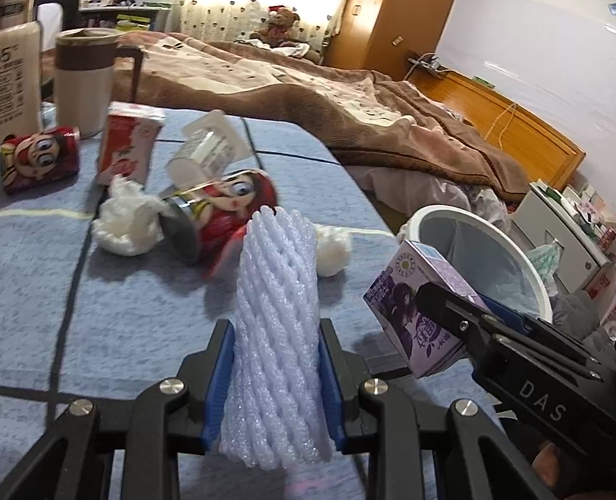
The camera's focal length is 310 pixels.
Out of the white bin at column 476, row 255 and the spot at column 340, row 297, the one further from the camera is the white bin at column 476, row 255.
In camera coordinates, the spot at column 167, row 12 has a depth of 1730mm.
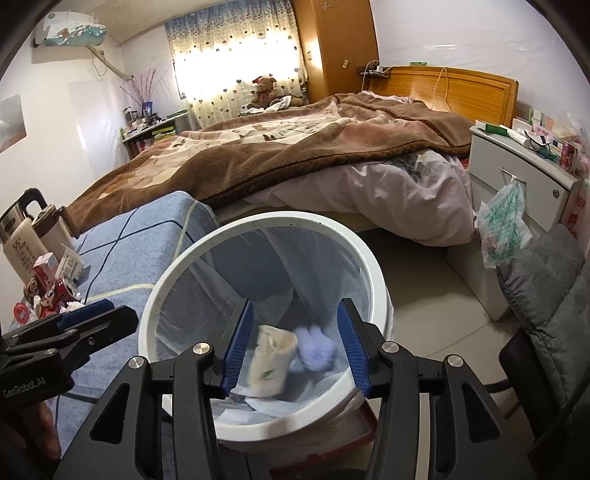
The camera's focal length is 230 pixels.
Out of the spot at column 424, row 232 and the blurred crumpled tissue at column 317, row 349, the one further from the camera is the spot at column 424, row 232.
In camera coordinates, the cup at column 271, row 363 has a depth of 235mm.
